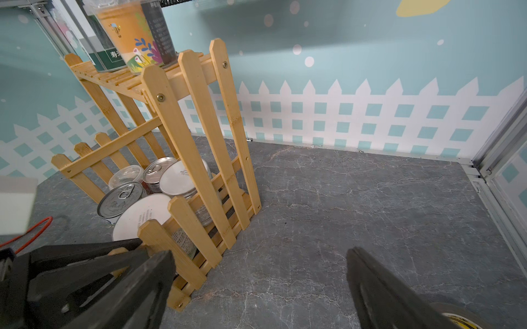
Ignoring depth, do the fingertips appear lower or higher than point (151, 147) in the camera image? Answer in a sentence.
The fingertips are lower in the camera image.
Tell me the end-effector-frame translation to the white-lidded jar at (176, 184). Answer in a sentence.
In the end effector's own frame, reaching the white-lidded jar at (176, 184) takes a move of 14 cm to the left, 9 cm down and 20 cm forward.
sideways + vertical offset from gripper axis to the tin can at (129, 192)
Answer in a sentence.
The sideways and vertical offset from the gripper's axis to the tin can at (129, 192) is 24 cm to the left and 11 cm down.
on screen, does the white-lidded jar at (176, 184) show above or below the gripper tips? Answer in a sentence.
The white-lidded jar at (176, 184) appears above the gripper tips in the image.
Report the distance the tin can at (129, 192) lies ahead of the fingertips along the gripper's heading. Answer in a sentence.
The along-axis distance from the fingertips to the tin can at (129, 192) works out to 21 cm.
